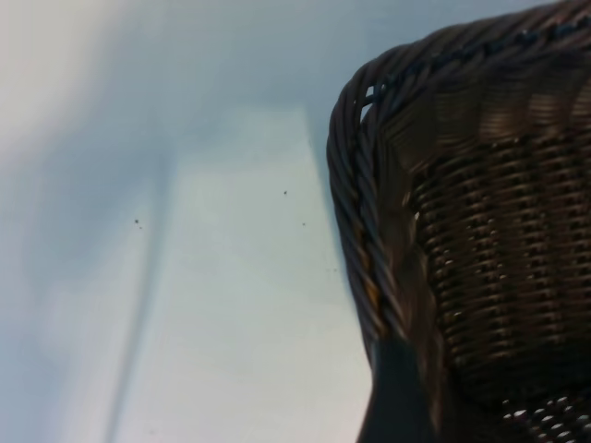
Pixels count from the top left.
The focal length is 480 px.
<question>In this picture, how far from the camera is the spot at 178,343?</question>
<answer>Close to 28.1cm.</answer>
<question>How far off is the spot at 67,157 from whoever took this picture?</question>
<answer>Its depth is about 27.4cm.</answer>
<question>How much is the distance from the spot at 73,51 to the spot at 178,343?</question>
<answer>Approximately 17.6cm.</answer>
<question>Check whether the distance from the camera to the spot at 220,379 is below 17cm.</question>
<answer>nope</answer>
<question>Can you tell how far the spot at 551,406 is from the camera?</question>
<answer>About 25.9cm.</answer>
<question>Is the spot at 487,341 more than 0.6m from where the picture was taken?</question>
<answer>nope</answer>
